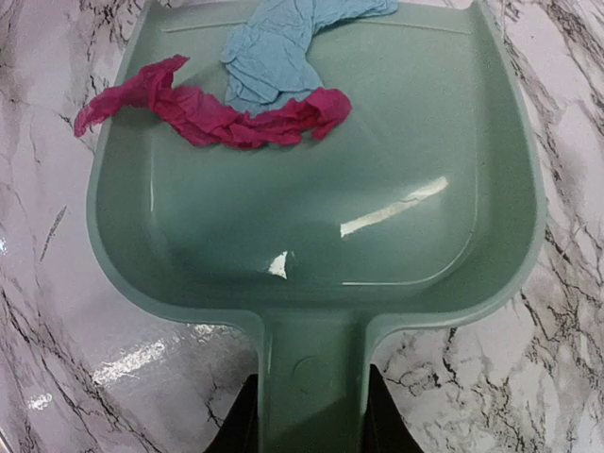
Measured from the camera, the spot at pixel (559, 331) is 0.102 metres away.
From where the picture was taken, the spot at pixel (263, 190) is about 0.109 metres away.
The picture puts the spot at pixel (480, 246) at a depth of 0.101 metres.
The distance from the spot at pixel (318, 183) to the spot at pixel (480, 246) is 0.062 metres.
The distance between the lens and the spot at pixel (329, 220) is 0.108 metres.
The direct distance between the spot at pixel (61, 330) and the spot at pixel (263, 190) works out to 0.109 metres.
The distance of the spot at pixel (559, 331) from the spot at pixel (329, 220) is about 0.112 metres.
